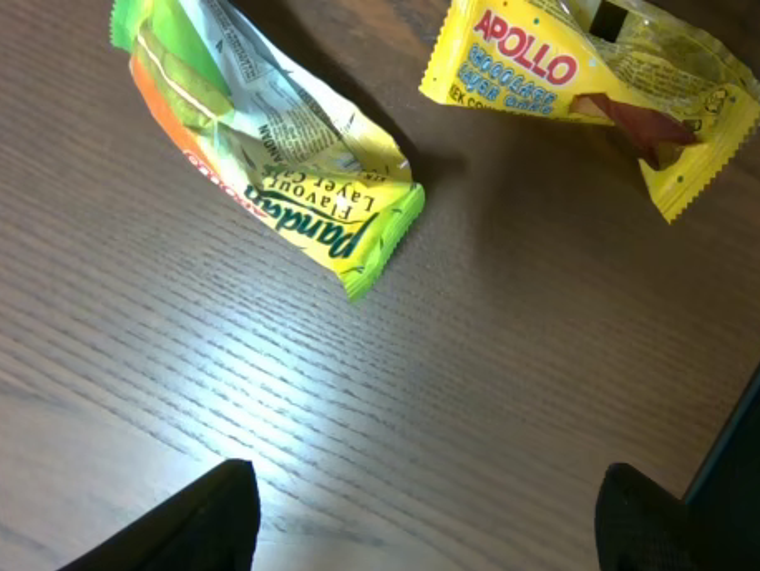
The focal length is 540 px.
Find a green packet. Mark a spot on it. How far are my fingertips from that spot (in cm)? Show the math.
Where the fingertips would meet: at (419, 491), depth ≈ 9.5 cm
Green packet: at (271, 133), depth ≈ 17.3 cm
Forward = object depth - fingertip depth = 17.3 - 9.5 = 7.8 cm
Right of the fingertips ≈ -4.9 cm
Down from the fingertips ≈ -8.7 cm
Distance = √(forward² + right² + down²) = √(7.8² + (-4.9)² + (-8.7)²) = 12.7 cm
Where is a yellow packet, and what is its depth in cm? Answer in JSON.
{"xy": [643, 75], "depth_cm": 16.2}
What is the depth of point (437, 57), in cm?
18.5
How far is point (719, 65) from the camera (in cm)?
16.2
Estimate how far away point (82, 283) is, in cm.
20.9
